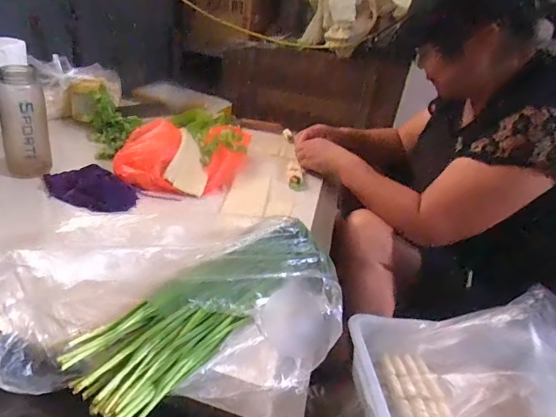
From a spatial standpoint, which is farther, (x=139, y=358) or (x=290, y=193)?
(x=290, y=193)

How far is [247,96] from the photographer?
1.641m

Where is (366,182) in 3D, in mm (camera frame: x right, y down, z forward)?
(174, -53, 823)

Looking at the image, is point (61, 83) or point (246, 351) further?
point (61, 83)

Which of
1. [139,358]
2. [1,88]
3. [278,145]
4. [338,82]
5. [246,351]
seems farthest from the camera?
[338,82]

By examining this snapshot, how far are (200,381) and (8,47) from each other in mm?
694

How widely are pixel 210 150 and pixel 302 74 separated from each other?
86.3 centimetres

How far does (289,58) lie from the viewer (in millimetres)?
1519

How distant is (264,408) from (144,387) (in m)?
0.120

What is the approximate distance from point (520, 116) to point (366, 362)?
1.457ft

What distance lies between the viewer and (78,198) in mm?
651

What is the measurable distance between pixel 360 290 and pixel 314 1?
1127 millimetres

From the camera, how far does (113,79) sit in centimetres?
98.0

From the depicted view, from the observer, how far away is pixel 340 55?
1422mm

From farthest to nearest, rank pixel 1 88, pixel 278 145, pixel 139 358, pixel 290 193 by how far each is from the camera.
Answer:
pixel 278 145 > pixel 290 193 > pixel 1 88 > pixel 139 358

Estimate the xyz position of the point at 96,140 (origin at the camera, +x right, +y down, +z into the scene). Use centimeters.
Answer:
(-39.3, -14.8, 83.9)

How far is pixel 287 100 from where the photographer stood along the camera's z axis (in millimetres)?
1628

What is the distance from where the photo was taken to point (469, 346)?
668mm

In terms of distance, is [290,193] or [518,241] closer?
[518,241]

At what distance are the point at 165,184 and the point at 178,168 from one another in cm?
4.6

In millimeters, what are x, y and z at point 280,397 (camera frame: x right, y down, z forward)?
(2, 193, 425)

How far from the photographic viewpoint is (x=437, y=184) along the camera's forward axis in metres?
0.721

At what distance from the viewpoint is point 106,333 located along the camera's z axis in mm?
417
